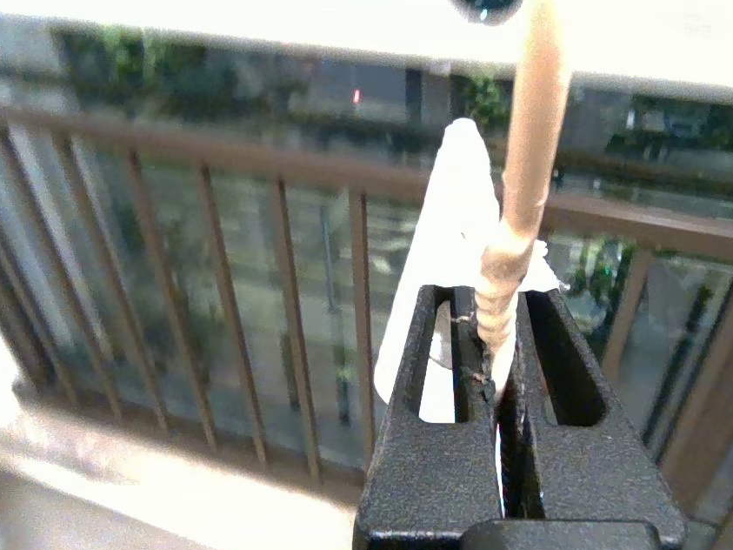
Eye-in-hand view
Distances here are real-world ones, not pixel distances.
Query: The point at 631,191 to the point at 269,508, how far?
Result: About 1032 millimeters.
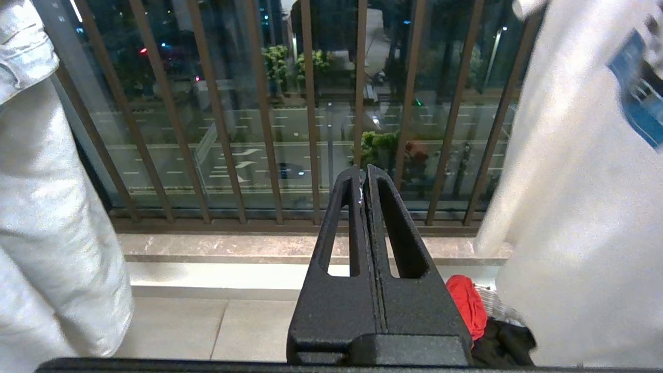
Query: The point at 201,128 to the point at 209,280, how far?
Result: About 610 millimeters.
